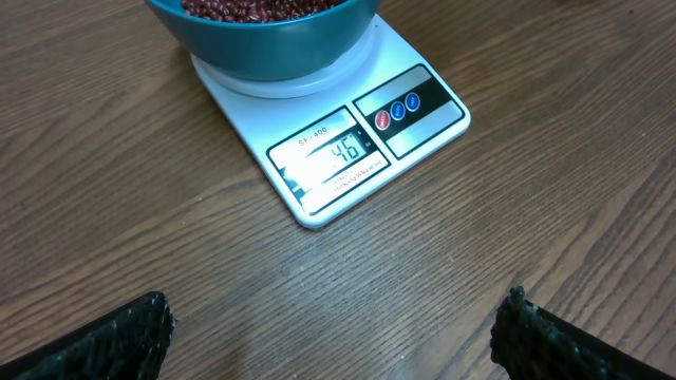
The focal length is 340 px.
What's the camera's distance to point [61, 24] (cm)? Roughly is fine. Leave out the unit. 30
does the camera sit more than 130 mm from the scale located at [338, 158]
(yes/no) yes
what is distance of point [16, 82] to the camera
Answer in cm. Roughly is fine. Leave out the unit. 28
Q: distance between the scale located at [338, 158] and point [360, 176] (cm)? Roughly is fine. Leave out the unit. 2
